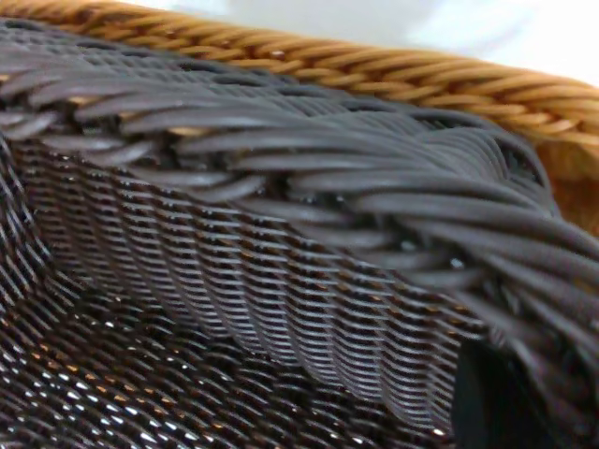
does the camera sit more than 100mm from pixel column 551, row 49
yes
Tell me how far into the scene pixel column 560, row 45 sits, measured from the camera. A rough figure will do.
244mm
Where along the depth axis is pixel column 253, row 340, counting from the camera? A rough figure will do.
266mm
